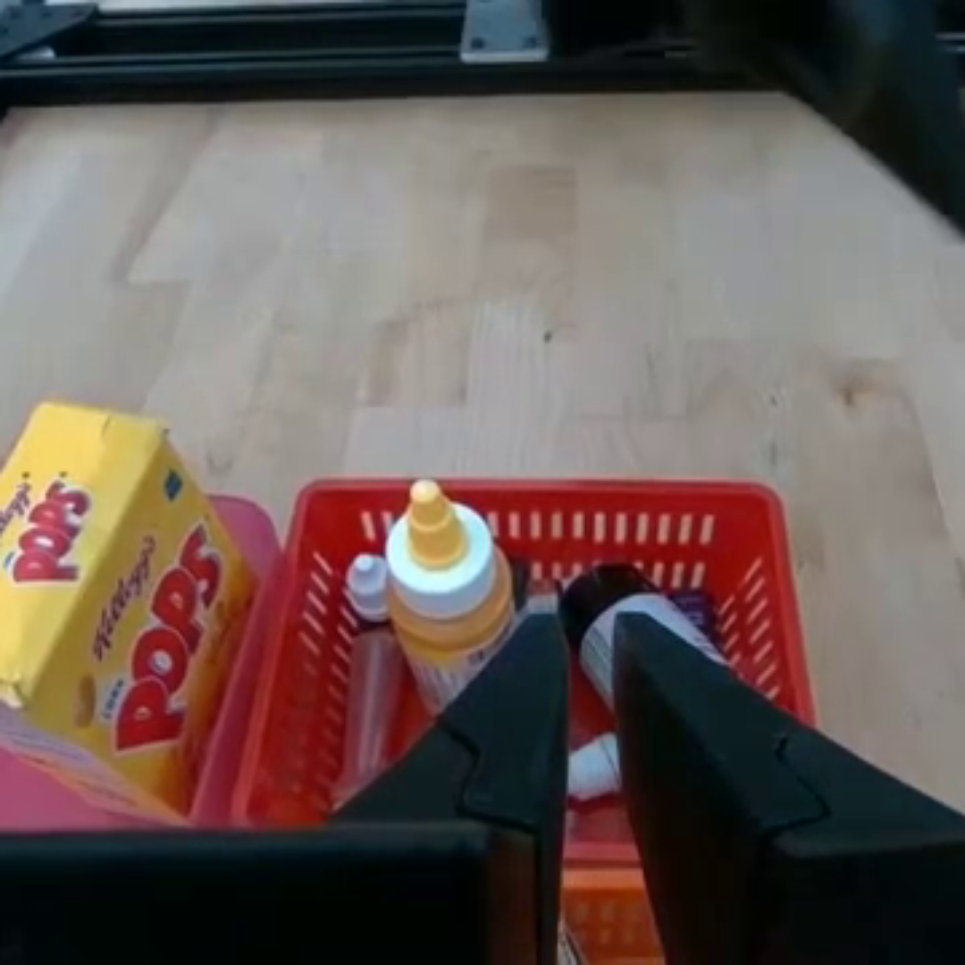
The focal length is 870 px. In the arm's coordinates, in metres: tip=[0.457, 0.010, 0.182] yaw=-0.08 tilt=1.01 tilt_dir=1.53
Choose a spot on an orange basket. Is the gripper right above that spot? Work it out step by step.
Orange basket: at (698, 532)
Spot straight below the gripper: (569, 935)
Offset right in the picture ≈ 0.046 m
Offset up in the picture ≈ 0.111 m
Picture right, in the arm's axes = (cos(yaw), sin(yaw)) = (cos(-0.08), sin(-0.08)) = (0.997, -0.080)
Picture up, in the arm's axes = (-sin(yaw), cos(yaw)) = (0.080, 0.997)
Move = offset right × picture right + offset up × picture up = 0.046 × (0.997, -0.080) + 0.111 × (0.080, 0.997) = (0.055, 0.107) m
Target = tip + move = (0.457, 0.010) + (0.055, 0.107) = (0.512, 0.117) m
Length of the move = √(0.055² + 0.107²) = 0.120 m
Lined up (within 0.02 m)? 0.120 ≥ 0.02, so no
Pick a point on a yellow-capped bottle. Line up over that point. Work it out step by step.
Yellow-capped bottle: at (448, 572)
Spot straight below the gripper: (569, 935)
Offset right in the picture ≈ -0.028 m
Offset up in the picture ≈ 0.062 m
Picture right, in the arm's axes = (cos(yaw), sin(yaw)) = (cos(-0.08), sin(-0.08)) = (0.997, -0.080)
Picture up, in the arm's axes = (-sin(yaw), cos(yaw)) = (0.080, 0.997)
Move = offset right × picture right + offset up × picture up = -0.028 × (0.997, -0.080) + 0.062 × (0.080, 0.997) = (-0.023, 0.064) m
Target = tip + move = (0.457, 0.010) + (-0.023, 0.064) = (0.434, 0.074) m
Length of the move = √((-0.023)² + 0.064²) = 0.068 m
Lined up to begin with (within 0.02 m)? 0.068 ≥ 0.02, so no
